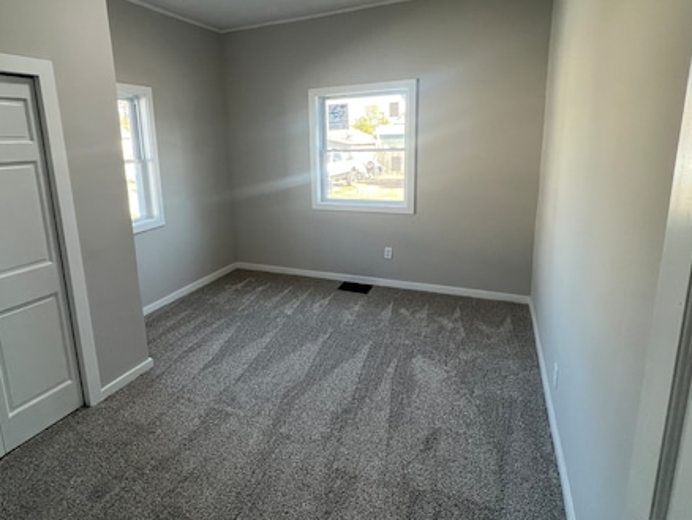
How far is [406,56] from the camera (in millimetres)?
3558

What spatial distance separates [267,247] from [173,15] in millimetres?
2555

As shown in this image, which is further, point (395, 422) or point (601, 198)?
point (395, 422)

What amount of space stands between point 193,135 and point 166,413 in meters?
2.73

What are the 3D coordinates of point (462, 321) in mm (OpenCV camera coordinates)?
(947, 493, 3532)

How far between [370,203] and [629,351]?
317cm

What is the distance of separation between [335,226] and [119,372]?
8.15 feet

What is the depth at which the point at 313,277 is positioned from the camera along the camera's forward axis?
4545mm

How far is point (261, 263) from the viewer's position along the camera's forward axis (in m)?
4.75

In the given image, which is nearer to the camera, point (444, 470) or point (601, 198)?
point (601, 198)

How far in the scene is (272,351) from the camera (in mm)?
3024

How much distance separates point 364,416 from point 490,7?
327cm

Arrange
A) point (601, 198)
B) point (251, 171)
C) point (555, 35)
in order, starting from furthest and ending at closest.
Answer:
point (251, 171)
point (555, 35)
point (601, 198)

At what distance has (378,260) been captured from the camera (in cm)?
428

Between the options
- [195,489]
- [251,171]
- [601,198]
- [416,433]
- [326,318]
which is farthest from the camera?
[251,171]

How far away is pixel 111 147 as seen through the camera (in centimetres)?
225

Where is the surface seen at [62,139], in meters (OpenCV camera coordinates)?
(-1.53, -0.65, 1.97)

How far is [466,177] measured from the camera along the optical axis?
3723 millimetres

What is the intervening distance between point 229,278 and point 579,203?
141 inches

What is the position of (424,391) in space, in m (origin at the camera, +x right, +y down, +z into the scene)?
(0.46, 0.79, 2.62)

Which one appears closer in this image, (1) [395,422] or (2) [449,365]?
(1) [395,422]

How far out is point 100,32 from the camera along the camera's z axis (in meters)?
2.06

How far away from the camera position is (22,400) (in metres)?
2.05
